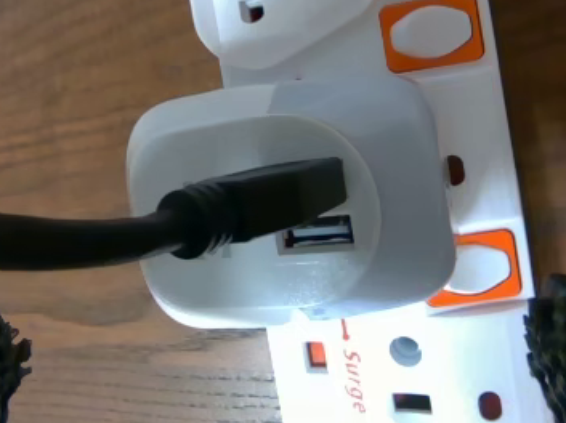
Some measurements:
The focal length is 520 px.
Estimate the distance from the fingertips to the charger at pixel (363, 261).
0.024 metres.

